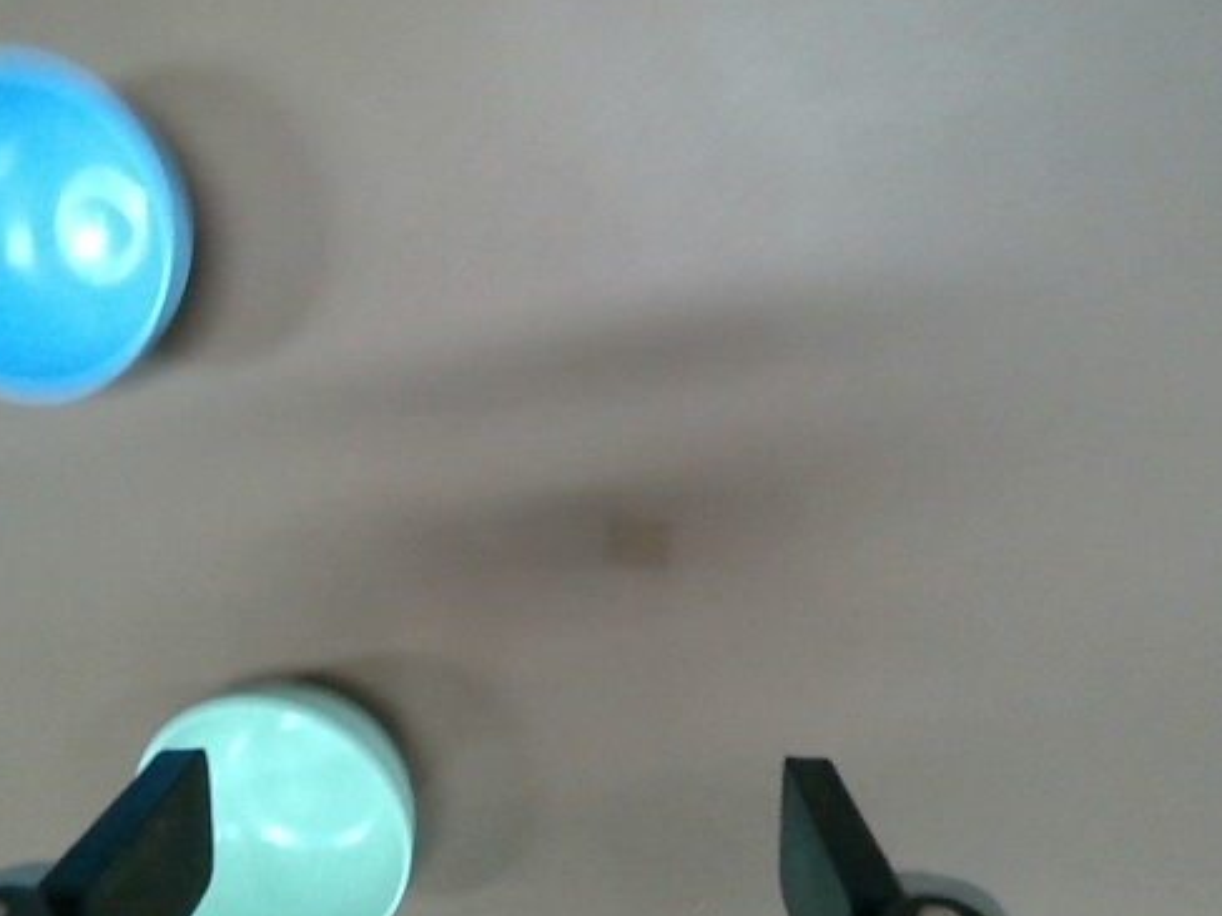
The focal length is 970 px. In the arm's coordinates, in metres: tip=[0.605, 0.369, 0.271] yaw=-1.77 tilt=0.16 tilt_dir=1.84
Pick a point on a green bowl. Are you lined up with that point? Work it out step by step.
Green bowl: at (314, 819)
Going straight down, the gripper lands at: (628, 437)
Offset right in the image ≈ -0.149 m
Offset up in the image ≈ -0.186 m
Image right, in the arm's axes = (cos(yaw), sin(yaw)) = (cos(-1.77), sin(-1.77)) = (-0.198, -0.980)
Image up, in the arm's axes = (-sin(yaw), cos(yaw)) = (0.980, -0.198)
Move = offset right × image right + offset up × image up = -0.149 × (-0.198, -0.980) + (-0.186) × (0.980, -0.198) = (-0.153, 0.183) m
Goal = tip + move = (0.605, 0.369) + (-0.153, 0.183) = (0.452, 0.552) m
Distance to move = √((-0.153)² + 0.183²) = 0.239 m
Lined up (within 0.02 m)? 0.239 ≥ 0.02, so no
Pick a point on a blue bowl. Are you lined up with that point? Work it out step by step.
Blue bowl: at (28, 204)
Going straight down, the gripper lands at: (628, 437)
Offset right in the image ≈ -0.262 m
Offset up in the image ≈ 0.105 m
Image right, in the arm's axes = (cos(yaw), sin(yaw)) = (cos(-1.77), sin(-1.77)) = (-0.198, -0.980)
Image up, in the arm's axes = (-sin(yaw), cos(yaw)) = (0.980, -0.198)
Move = offset right × image right + offset up × image up = -0.262 × (-0.198, -0.980) + 0.105 × (0.980, -0.198) = (0.155, 0.236) m
Goal = tip + move = (0.605, 0.369) + (0.155, 0.236) = (0.760, 0.605) m
Distance to move = √(0.155² + 0.236²) = 0.282 m
Lined up (within 0.02 m)? 0.282 ≥ 0.02, so no
